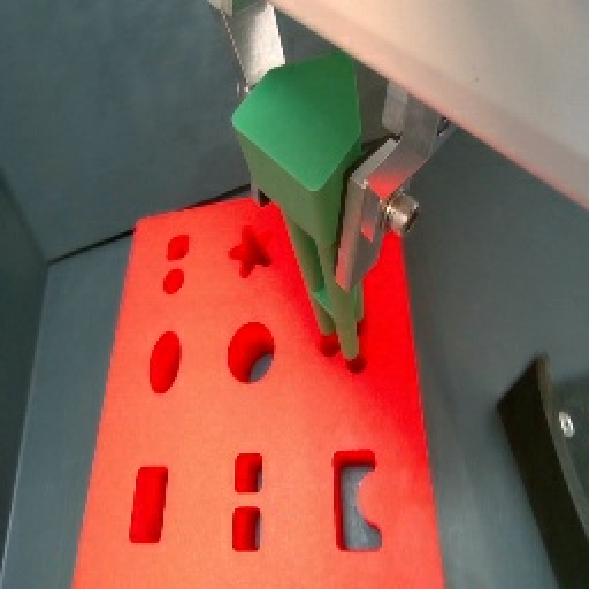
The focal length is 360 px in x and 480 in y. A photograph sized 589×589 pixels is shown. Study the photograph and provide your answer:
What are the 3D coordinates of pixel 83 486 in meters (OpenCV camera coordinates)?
(-0.175, 0.123, 0.307)

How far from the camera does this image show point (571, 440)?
0.235 m

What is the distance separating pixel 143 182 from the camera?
0.379 meters

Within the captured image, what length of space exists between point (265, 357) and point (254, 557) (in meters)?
0.118

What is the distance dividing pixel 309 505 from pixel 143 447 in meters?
0.122

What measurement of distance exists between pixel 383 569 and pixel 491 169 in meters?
0.273

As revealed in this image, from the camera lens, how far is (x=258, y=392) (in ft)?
0.818

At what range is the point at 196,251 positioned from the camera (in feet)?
0.998

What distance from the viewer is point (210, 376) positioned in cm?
26.2

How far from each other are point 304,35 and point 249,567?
32.9cm

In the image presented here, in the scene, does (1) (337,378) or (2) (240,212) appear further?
(2) (240,212)

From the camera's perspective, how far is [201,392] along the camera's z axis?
25.9cm

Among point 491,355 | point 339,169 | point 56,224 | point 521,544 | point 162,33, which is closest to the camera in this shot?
point 339,169

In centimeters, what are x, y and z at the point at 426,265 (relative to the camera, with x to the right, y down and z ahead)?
(11.9, -2.0, 30.8)

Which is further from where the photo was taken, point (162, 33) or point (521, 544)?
point (162, 33)

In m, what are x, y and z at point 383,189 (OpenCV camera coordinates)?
(0.029, -0.024, 0.109)

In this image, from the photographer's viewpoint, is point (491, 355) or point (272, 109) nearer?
point (272, 109)

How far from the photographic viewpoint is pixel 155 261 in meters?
0.311

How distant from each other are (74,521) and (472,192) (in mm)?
405

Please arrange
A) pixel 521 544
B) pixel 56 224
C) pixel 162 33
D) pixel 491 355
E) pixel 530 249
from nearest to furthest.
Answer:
pixel 521 544, pixel 491 355, pixel 530 249, pixel 162 33, pixel 56 224

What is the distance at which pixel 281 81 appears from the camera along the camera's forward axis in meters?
0.125

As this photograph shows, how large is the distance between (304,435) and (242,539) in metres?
0.066

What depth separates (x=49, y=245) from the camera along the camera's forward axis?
1.316ft
